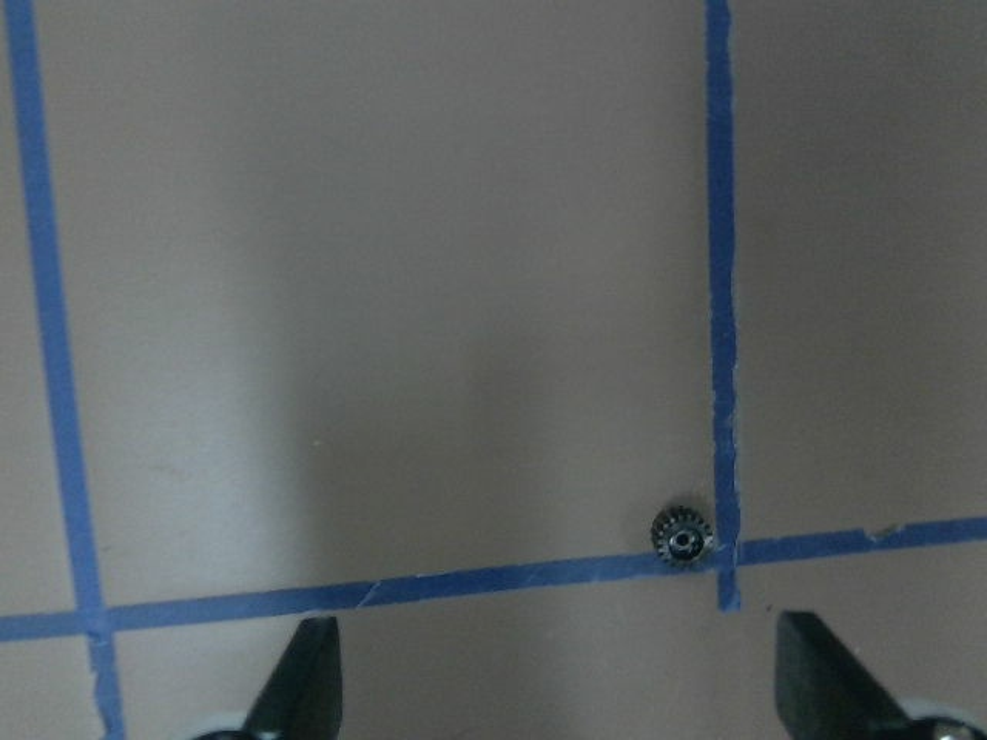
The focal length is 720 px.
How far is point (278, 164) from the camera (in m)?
0.244
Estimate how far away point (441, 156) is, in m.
0.246
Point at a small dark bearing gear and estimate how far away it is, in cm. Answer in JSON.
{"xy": [680, 532], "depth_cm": 27.3}
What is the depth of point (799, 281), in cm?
26.0
